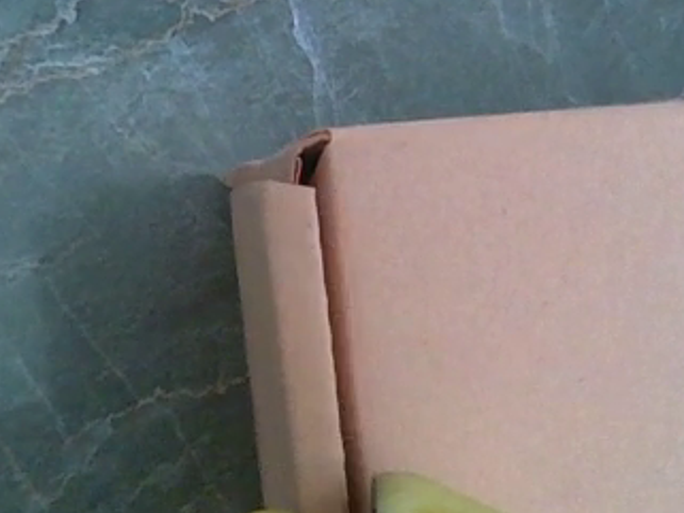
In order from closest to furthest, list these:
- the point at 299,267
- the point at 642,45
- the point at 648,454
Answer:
the point at 299,267 → the point at 648,454 → the point at 642,45

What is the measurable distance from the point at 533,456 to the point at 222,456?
4.6 cm

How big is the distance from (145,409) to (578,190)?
0.219ft

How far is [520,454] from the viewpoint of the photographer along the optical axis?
0.11m

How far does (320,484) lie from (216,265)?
0.04 m

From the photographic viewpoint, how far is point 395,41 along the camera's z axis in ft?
0.50

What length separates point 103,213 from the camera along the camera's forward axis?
0.378ft

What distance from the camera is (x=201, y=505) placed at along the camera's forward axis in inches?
4.89

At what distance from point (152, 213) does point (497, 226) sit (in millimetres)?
49

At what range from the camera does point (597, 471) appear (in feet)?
0.37

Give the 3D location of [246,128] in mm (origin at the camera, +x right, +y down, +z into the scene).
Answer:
(-15, -20, 131)

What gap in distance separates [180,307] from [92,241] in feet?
0.05

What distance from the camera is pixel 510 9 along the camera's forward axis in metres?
0.17

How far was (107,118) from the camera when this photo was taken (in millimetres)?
116

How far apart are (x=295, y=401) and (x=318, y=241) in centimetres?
1.8

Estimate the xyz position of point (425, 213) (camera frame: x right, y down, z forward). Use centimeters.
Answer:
(1.0, -0.5, 10.1)

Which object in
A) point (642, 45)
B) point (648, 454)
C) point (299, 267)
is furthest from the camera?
point (642, 45)

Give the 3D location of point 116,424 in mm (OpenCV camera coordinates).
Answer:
(-31, 23, 116)

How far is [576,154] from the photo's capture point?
110 millimetres

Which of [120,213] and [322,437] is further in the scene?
[120,213]

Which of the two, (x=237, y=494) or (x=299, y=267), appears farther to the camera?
(x=237, y=494)

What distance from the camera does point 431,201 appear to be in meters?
0.10

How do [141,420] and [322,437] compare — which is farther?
[141,420]
